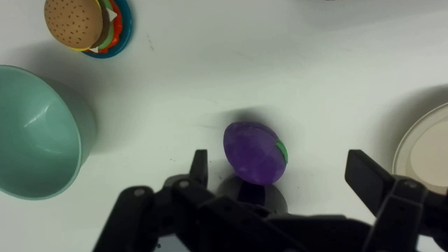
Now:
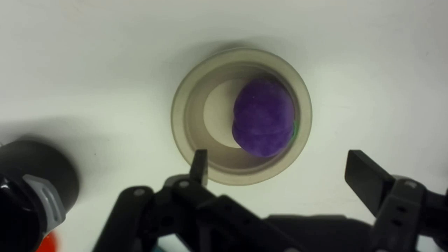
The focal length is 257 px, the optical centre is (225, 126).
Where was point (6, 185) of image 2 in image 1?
hidden
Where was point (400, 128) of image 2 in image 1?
out of view
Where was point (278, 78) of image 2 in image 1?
out of view
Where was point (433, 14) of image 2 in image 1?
out of view
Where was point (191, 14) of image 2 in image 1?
[409, 63]
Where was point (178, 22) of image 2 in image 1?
[395, 70]
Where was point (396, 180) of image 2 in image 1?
on the gripper
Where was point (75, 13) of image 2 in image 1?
[299, 70]
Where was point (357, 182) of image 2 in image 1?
on the gripper
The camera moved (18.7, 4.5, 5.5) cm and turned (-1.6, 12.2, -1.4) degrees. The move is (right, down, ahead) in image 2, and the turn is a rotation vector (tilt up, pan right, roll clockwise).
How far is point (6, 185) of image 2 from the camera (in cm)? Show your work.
Match in image 1: hidden, so can't triangulate
Depth ≈ 23.9 cm
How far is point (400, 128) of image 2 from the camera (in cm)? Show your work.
Match in image 1: out of view, so can't triangulate
Depth ≈ 33.9 cm
